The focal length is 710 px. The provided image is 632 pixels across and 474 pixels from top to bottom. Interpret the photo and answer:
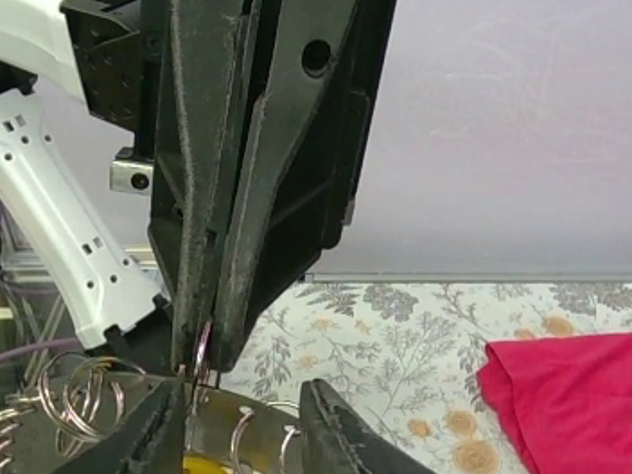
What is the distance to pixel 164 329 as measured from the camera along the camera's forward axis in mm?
528

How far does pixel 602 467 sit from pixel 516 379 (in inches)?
4.25

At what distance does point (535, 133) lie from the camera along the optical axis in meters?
0.79

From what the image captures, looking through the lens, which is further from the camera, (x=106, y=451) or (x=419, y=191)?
(x=419, y=191)

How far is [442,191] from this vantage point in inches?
32.68

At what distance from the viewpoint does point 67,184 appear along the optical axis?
514mm

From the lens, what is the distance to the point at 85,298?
19.86 inches

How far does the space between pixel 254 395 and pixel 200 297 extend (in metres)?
0.53

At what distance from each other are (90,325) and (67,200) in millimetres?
95

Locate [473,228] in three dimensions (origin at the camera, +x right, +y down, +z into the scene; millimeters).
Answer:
(184, -8, 857)

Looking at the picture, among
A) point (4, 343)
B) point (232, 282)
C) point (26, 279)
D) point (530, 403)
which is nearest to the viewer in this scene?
point (232, 282)

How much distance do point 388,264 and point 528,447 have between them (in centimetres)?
33.6

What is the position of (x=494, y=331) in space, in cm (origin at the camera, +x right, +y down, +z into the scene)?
(18.4, 9.9, 74.2)

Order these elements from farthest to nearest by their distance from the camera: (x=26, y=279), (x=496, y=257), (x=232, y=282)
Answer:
(x=496, y=257), (x=26, y=279), (x=232, y=282)

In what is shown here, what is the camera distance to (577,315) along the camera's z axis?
761 millimetres

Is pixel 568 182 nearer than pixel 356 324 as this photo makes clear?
No

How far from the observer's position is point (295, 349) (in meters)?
0.72

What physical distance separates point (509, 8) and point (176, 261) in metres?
0.60

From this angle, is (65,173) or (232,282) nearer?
(232,282)

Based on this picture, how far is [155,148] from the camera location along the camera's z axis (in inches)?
8.21

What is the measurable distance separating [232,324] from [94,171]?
2.329 feet

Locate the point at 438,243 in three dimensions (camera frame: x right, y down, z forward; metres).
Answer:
(0.146, 0.009, 0.870)

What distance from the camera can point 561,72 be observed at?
2.457ft
